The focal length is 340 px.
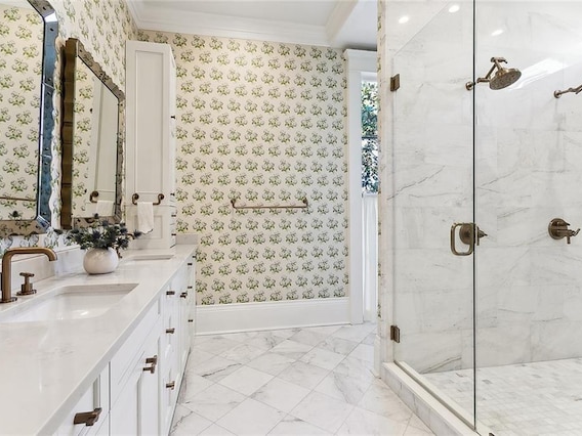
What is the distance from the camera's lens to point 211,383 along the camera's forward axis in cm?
214

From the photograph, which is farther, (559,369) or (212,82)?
(212,82)

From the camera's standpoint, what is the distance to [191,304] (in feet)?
8.27

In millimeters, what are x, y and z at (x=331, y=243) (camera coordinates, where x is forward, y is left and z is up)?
(3375, -401, -250)

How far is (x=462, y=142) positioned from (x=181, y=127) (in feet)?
7.46

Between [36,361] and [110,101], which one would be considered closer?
[36,361]

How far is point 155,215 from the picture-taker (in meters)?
2.61

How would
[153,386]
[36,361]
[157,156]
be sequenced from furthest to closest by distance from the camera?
[157,156], [153,386], [36,361]

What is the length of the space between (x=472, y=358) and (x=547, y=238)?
908 mm

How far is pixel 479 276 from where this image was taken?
6.88 ft

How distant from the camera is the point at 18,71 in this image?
4.01 feet

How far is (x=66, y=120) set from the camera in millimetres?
1592

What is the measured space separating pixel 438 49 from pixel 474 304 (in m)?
1.63

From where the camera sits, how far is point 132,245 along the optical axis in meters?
2.64

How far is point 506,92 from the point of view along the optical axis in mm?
2147

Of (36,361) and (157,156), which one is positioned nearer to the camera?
(36,361)

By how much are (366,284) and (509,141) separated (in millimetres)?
1825

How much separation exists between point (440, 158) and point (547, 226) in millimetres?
816

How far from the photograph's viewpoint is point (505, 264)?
7.14 ft

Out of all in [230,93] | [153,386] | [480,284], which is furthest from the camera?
[230,93]

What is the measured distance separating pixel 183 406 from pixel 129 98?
2223 mm

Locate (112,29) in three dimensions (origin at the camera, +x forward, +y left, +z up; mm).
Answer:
(2311, 1239, 1309)

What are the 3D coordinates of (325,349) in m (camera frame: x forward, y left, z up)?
(2.72, -0.27, -1.06)
